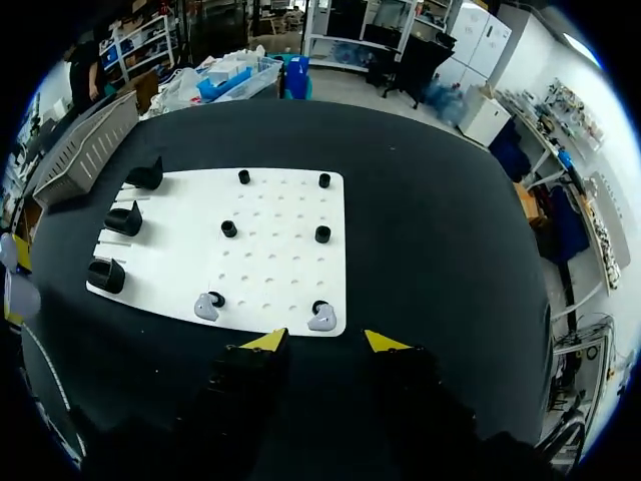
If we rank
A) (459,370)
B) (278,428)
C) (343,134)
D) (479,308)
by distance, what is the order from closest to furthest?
(278,428) → (459,370) → (479,308) → (343,134)

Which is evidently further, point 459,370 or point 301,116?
point 301,116

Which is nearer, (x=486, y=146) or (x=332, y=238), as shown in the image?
(x=332, y=238)

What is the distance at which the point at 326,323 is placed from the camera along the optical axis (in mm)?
121

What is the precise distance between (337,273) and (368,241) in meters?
0.048

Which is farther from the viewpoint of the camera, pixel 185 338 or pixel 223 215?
pixel 223 215

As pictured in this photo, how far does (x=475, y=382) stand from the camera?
147 mm

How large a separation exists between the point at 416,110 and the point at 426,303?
8.411ft

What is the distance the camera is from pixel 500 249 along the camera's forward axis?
0.219 m

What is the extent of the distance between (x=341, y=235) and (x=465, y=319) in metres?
0.154

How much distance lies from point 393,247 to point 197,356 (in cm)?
20.2

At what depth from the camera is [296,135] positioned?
249 millimetres

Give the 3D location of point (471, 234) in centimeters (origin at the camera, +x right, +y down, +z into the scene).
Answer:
(18.3, -2.1, 21.9)

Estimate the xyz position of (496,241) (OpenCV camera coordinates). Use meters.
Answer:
(0.238, -0.015, 0.223)

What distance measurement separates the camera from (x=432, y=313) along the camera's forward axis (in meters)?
0.174

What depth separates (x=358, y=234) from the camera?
19.7 cm

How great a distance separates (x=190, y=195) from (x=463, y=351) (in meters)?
0.321

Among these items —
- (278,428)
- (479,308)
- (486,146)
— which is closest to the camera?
(278,428)

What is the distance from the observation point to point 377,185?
0.226m

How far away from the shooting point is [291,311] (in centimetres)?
15.5

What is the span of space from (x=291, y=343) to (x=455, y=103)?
264.7 cm

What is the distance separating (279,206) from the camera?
190 mm

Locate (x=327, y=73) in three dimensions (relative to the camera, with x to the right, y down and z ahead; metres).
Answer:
(0.027, -2.363, 2.068)
